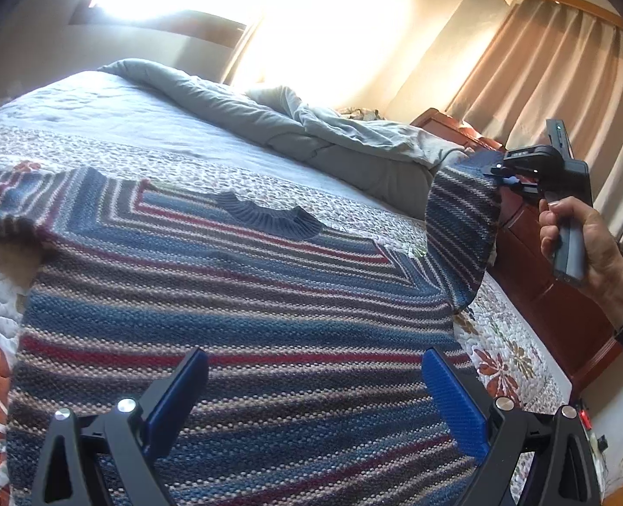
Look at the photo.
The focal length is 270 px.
(1) If I'm looking through this camera, how far away is the crumpled grey duvet at x=315, y=138? Say it as you would aloud.
Solution: Eighty-two centimetres
(2) Need the closer of the spot at pixel x=388, y=493 and the dark wooden headboard at x=527, y=255 to the camera.
Solution: The spot at pixel x=388, y=493
(3) From where this photo was taken, how far away is the striped knit sweater at x=237, y=307? Say it as you would aloud.
Solution: Twenty-three centimetres
(4) does the camera sit more than 100 centimetres from the spot at pixel x=489, y=302
Return a boolean.
Solution: False
(5) Depth to the spot at pixel x=223, y=105, please. Say it as you would aloud.
Solution: Seventy-nine centimetres
(6) distance from camera to the spot at pixel x=435, y=324? Say it as you would aloud.
Solution: Thirty-five centimetres
(7) Now determine: the spot at pixel x=298, y=73 or the spot at pixel x=138, y=288, which is farther from the camera?
Solution: The spot at pixel x=298, y=73
